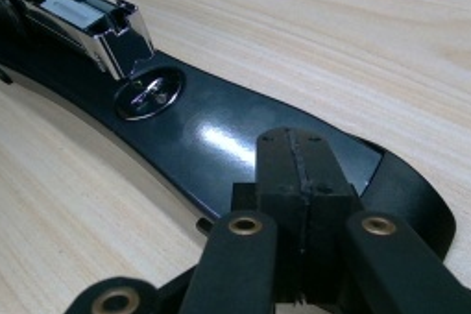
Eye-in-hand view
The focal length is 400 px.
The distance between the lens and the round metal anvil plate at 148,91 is 14.6 cm.
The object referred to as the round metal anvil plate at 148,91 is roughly 2.7 cm long.
